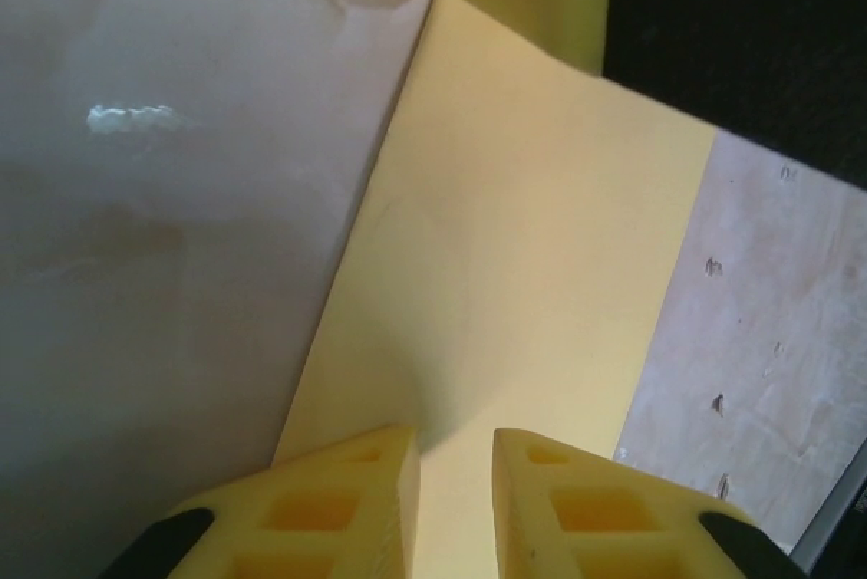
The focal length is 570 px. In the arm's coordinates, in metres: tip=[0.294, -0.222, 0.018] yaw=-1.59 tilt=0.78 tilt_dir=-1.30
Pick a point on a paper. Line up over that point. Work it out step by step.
Paper: pixel (531, 259)
Spot straight below the gripper: (430, 438)
Error right in the image ~ 0.024 m
Error up in the image ~ 0.027 m
Image right, in the arm's axes = (cos(yaw), sin(yaw)) = (cos(-1.59), sin(-1.59)) = (-0.019, -1.000)
Image up, in the arm's axes = (-sin(yaw), cos(yaw)) = (1.000, -0.019)
Move = error right * image right + error up * image up = 0.024 * (-0.019, -1.000) + 0.027 * (1.000, -0.019) = (0.027, -0.025) m
Goal = tip + move = (0.294, -0.222) + (0.027, -0.025) = (0.321, -0.247) m
Distance to move = sqrt(0.027**2 + (-0.025)**2) = 0.037 m
Already lined up (within 0.02 m)? 0.037 >= 0.02, so no
